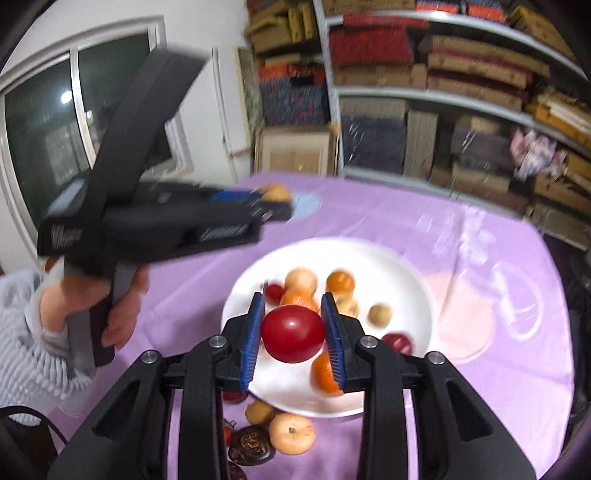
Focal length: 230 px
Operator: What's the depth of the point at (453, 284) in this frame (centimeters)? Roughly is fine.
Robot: 29 centimeters.
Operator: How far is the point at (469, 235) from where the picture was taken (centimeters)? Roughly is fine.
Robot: Depth: 37 centimeters.
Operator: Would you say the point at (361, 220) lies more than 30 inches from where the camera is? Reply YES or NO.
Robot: NO
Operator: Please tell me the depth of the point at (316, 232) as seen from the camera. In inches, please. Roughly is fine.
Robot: I'd say 18 inches.
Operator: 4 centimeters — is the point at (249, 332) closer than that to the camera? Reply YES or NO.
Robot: NO
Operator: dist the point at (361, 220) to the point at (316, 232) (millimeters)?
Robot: I'd say 103 millimeters.
